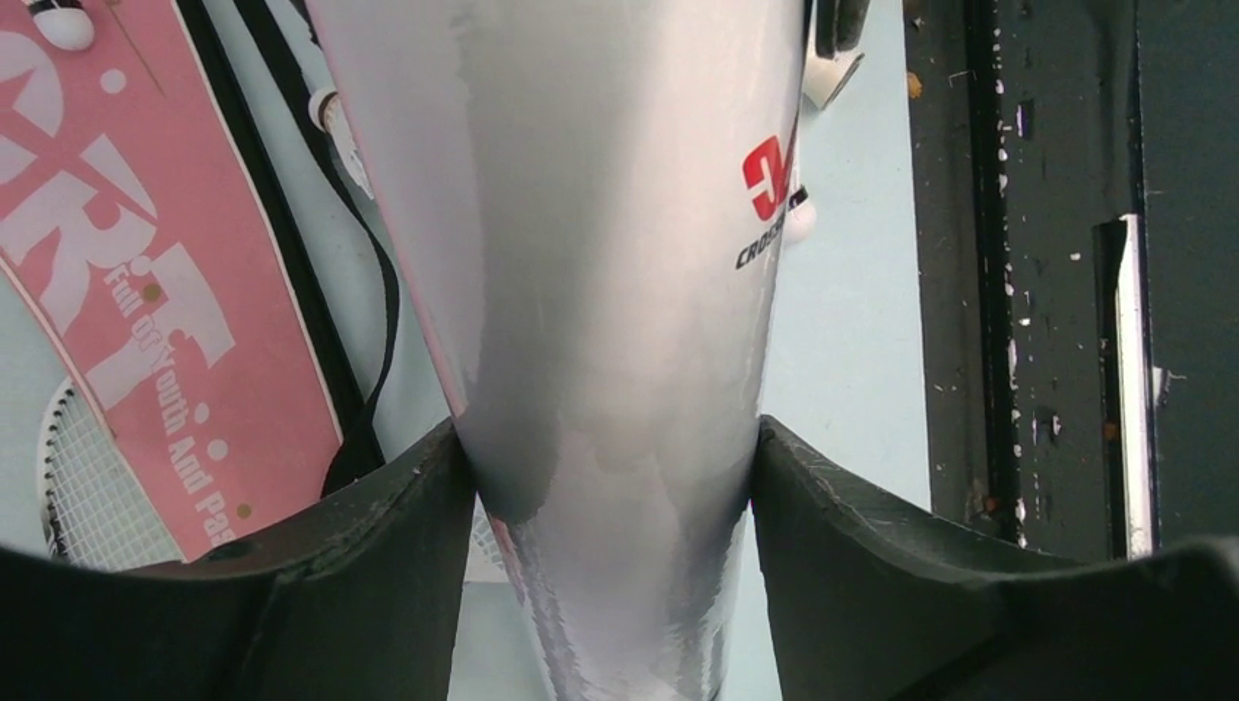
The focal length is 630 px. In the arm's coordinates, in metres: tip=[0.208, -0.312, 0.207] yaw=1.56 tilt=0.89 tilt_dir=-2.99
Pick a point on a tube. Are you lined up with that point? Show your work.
Tube: pixel (574, 124)
Going straight down, the gripper lands at: (616, 427)
Gap right in the picture ≈ 0.011 m (as if seen from straight overhead; perspective puts the point's pixel left of the landing spot)
Gap up in the picture ≈ 0.044 m
Picture right, in the arm's axes = (cos(yaw), sin(yaw)) = (cos(1.56), sin(1.56)) = (0.011, 1.000)
Picture up, in the arm's axes = (-sin(yaw), cos(yaw)) = (-1.000, 0.011)
Move = gap right × picture right + gap up × picture up = 0.011 × (0.011, 1.000) + 0.044 × (-1.000, 0.011) = (-0.044, 0.011) m
Target = tip + move = (0.208, -0.312) + (-0.044, 0.011) = (0.164, -0.301) m
Distance to move = √((-0.044)² + 0.011²) = 0.045 m
Lined up (within 0.02 m)? 0.045 ≥ 0.02, so no
